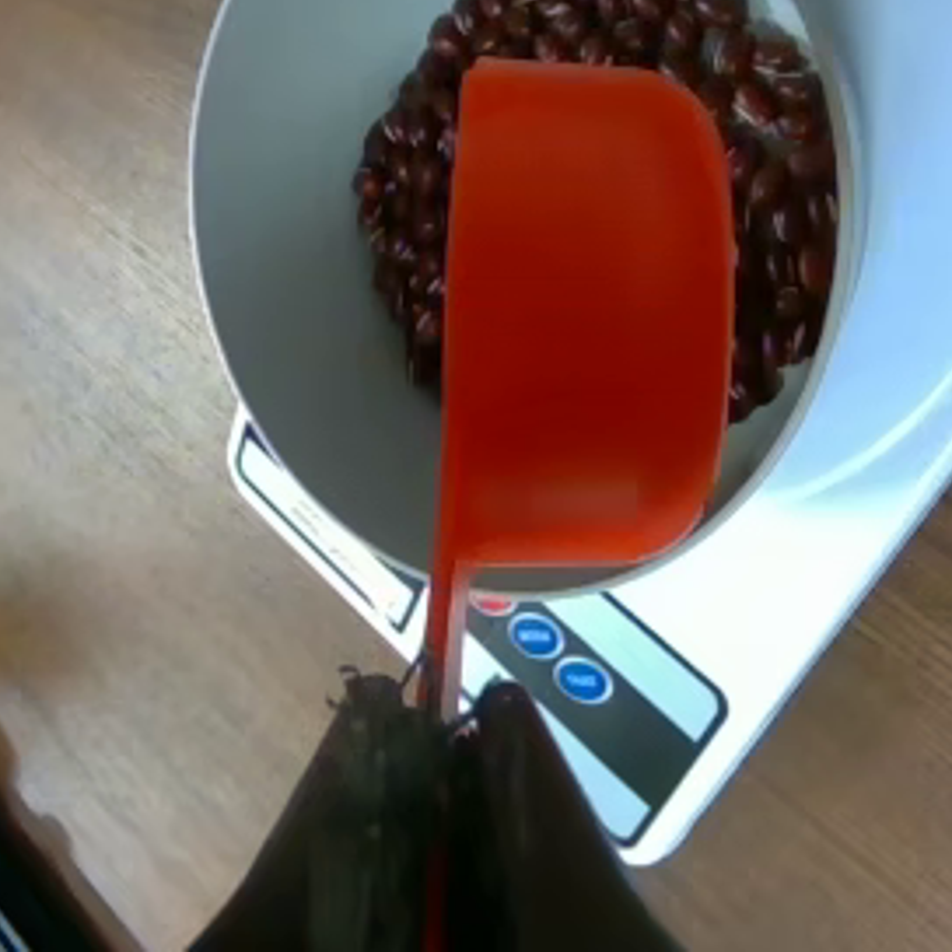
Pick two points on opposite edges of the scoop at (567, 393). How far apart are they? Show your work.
Real size ≈ 2.5 cm
Edges: (442, 386), (722, 403)
Size in the image = √((722 − 442)² + (403 − 386)²) = 281 px
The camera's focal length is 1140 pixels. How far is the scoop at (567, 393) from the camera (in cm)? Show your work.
Depth = focal length × real size ÷ size in the image = 1140 × 2.5 ÷ 281 = 10.1 cm
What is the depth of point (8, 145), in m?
0.386
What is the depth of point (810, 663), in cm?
21.9
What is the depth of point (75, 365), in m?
0.379
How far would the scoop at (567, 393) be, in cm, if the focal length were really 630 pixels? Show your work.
Depth = focal length × real size ÷ size in the image = 630 × 2.5 ÷ 281 = 5.6 cm
